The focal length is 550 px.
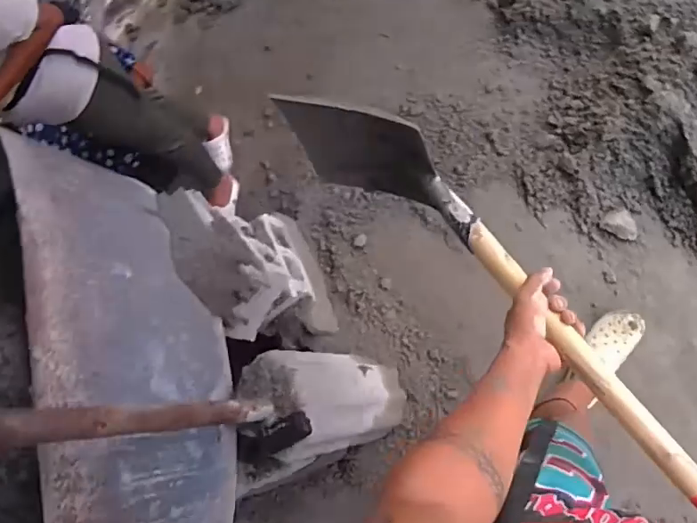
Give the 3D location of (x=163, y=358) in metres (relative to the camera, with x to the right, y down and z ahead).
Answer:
(-0.353, 0.161, 0.982)

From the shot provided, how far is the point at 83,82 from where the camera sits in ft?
4.026

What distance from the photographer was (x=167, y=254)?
1.147 metres

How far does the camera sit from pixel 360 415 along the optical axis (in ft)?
4.179

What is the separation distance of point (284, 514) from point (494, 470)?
1.476 meters

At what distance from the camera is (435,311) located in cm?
155.0

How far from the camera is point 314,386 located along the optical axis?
111.5 cm

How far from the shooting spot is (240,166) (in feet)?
6.882

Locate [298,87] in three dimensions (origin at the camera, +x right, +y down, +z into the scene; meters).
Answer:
(-0.222, -0.661, 2.048)

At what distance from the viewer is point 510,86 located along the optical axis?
1622 mm

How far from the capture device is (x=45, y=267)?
2.526ft

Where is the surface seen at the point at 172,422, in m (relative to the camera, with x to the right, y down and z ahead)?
(-0.290, 0.233, 0.816)

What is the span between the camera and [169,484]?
3.053ft
